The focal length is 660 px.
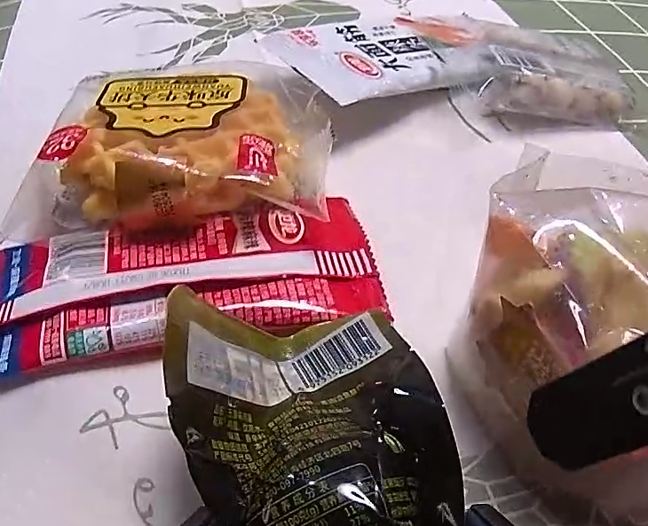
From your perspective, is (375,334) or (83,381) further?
(83,381)

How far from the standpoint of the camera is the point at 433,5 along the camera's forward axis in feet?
1.230

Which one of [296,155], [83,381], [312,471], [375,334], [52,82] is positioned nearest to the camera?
[312,471]

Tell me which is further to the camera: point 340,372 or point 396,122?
point 396,122

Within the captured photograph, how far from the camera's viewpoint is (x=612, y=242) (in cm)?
13.8

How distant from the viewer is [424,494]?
0.453 ft

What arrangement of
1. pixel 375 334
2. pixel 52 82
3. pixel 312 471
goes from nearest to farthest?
pixel 312 471 → pixel 375 334 → pixel 52 82

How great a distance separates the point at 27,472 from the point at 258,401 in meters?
0.080

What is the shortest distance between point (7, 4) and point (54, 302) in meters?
0.307

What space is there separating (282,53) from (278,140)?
2.51 inches

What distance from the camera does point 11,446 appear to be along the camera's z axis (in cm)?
17.4

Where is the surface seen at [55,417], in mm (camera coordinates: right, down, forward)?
(-80, 44, 182)

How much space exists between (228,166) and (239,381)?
91 mm

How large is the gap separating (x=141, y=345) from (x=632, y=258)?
0.452ft

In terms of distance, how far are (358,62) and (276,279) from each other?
11.8 cm

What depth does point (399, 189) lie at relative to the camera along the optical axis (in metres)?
0.253

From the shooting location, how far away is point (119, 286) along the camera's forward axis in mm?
199

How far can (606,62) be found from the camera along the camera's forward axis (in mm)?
299

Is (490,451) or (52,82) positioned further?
(52,82)

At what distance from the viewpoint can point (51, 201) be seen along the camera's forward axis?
0.736ft

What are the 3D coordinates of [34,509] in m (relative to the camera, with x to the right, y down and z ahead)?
(-0.081, 0.065, 0.161)

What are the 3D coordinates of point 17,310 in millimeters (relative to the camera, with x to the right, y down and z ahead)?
(-98, 12, 196)

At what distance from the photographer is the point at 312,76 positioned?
0.863 ft
